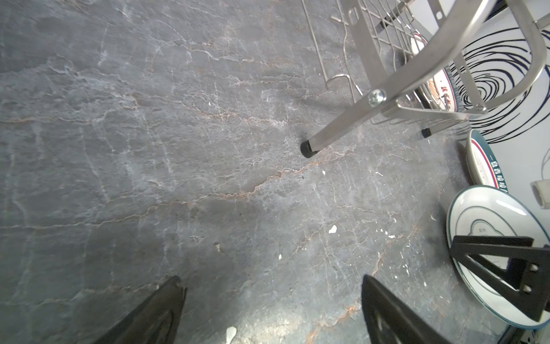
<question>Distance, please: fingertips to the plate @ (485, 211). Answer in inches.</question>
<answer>around 16.8 inches</answer>
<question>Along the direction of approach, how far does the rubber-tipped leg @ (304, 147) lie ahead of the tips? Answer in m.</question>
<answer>around 0.120 metres</answer>
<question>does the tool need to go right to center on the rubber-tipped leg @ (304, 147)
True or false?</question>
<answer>true</answer>
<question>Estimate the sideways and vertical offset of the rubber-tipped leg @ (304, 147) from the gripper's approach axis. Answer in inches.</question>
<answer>right: 1.3 inches and up: 0.9 inches</answer>
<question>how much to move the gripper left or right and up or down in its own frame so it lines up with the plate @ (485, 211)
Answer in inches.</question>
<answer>right: 14.2 inches and down: 4.3 inches</answer>
